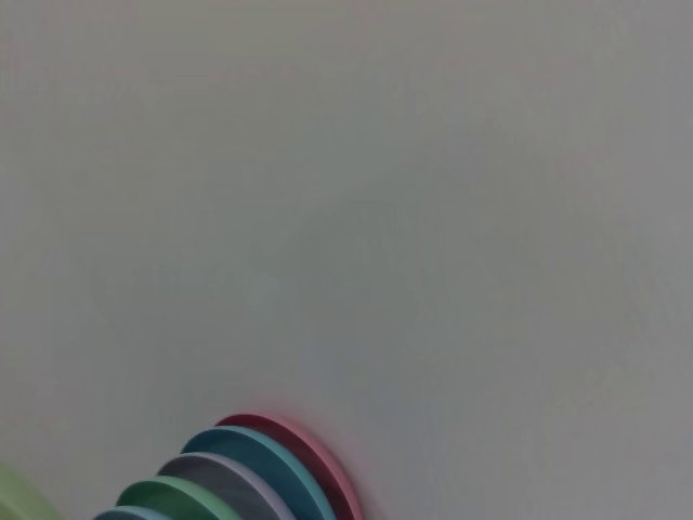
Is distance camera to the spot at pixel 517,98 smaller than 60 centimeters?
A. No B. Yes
B
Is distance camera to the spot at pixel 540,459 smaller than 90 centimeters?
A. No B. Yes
B
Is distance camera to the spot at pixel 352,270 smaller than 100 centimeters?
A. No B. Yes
B
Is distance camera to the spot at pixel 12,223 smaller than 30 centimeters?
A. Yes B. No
B
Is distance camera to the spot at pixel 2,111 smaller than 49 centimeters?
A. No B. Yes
A
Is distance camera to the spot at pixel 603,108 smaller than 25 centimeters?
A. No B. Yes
A
